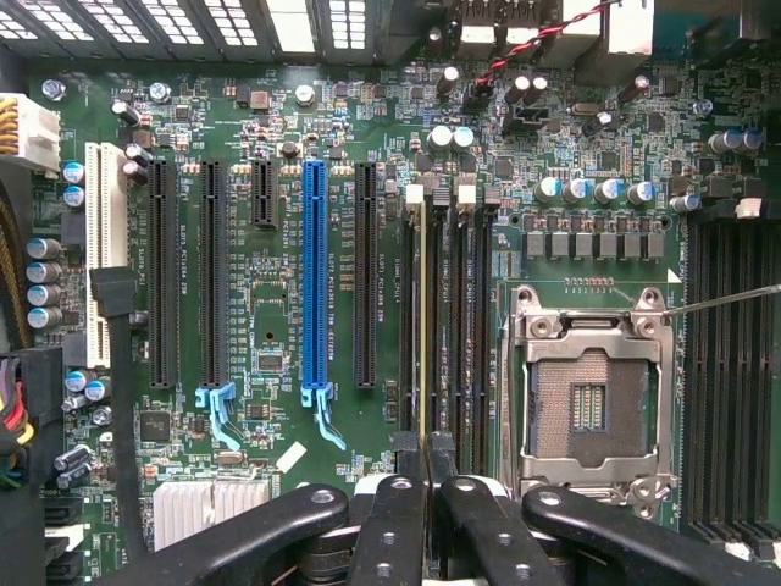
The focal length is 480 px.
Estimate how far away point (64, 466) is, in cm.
18.6
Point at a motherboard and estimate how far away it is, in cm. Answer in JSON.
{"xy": [270, 307], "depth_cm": 19.9}
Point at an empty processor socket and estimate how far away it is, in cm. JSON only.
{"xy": [588, 404], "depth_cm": 20.4}
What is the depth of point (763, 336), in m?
0.21
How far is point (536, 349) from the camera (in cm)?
20.0
